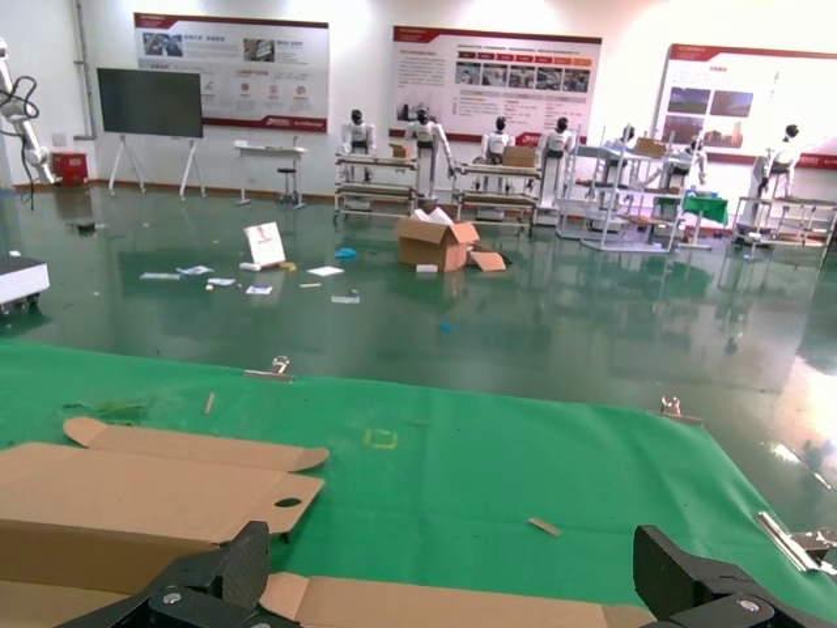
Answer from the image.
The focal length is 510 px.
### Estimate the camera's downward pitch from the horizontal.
18°

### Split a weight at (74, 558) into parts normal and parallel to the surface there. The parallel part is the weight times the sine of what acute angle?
82°

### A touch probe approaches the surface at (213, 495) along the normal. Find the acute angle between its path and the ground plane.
73°

